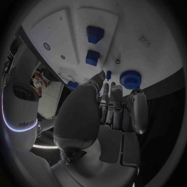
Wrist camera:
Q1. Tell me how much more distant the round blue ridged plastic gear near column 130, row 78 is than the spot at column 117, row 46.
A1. 4.4 cm

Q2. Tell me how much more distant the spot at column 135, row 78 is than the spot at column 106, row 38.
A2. 4.6 cm

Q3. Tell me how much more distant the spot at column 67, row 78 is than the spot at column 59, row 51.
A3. 11.3 cm

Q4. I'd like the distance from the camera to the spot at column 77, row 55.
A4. 11.4 cm

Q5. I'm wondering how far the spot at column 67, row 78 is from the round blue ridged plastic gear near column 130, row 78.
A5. 23.1 cm

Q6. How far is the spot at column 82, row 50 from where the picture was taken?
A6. 9.0 cm

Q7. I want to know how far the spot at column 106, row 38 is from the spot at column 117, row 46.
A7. 2.4 cm

